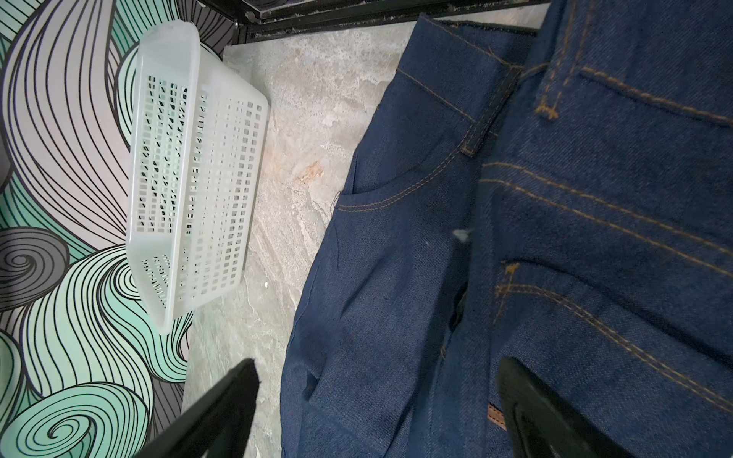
### need to line the fingers up with the white perforated basket located at column 199, row 110, which way, left or right?
A) left
B) right
A) left

### Along the direction of approach, how far does the denim located at column 388, row 277 lie ahead of the tips?
A) 7.1 centimetres
B) 12.9 centimetres
C) 23.4 centimetres
D) 3.9 centimetres
B) 12.9 centimetres

### The gripper must shift which way to line up with the denim located at column 388, row 277, left or right?
A) right
B) left
A) right

### Is the white perforated basket located at column 199, row 110 still farther away than 44 centimetres along the line the tool tip is pointing?
A) Yes
B) No
B) No

### In the wrist camera image, does the gripper need to move up or down to point straight at the white perforated basket located at column 199, row 110?
A) down
B) up
B) up

